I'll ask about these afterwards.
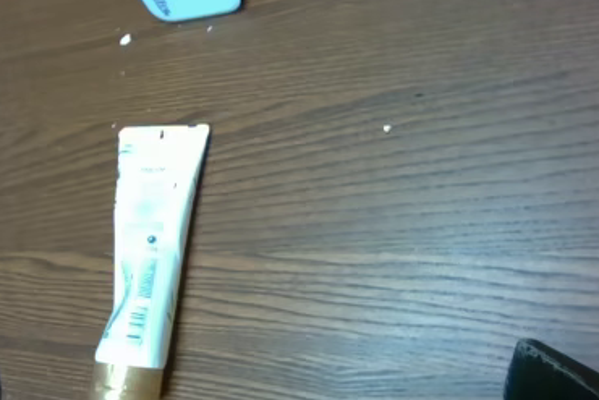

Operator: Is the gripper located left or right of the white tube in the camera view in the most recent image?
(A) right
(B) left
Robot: A
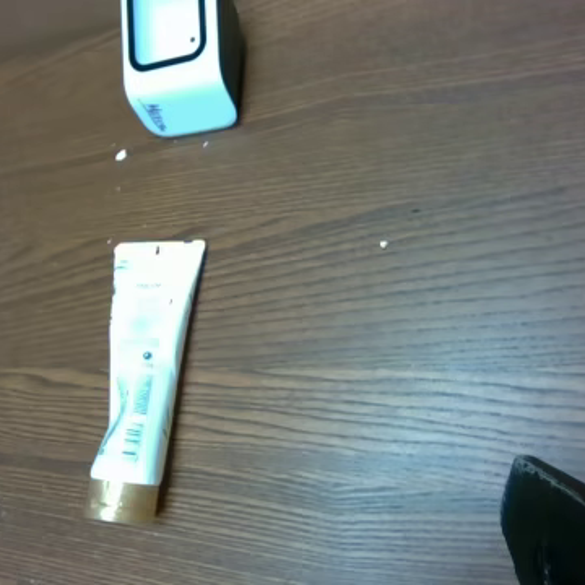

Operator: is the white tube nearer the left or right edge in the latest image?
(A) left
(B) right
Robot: A
